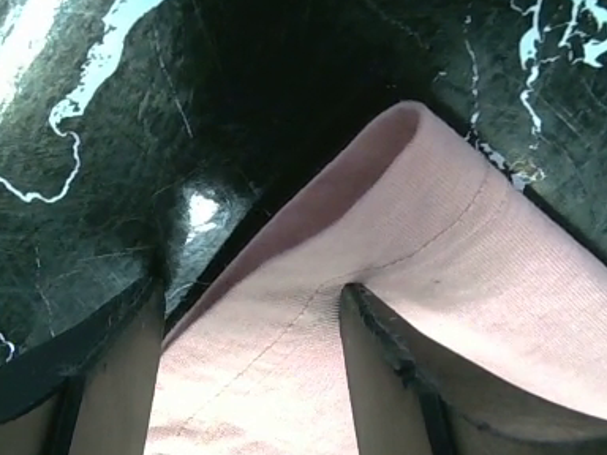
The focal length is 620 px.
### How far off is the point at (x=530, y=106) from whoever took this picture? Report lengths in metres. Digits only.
0.129

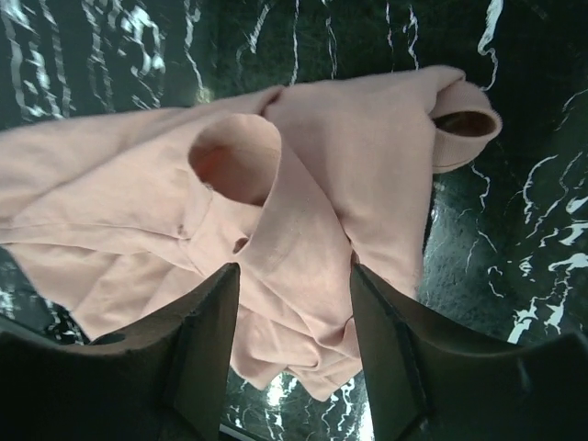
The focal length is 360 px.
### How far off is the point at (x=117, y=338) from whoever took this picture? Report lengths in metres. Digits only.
0.075

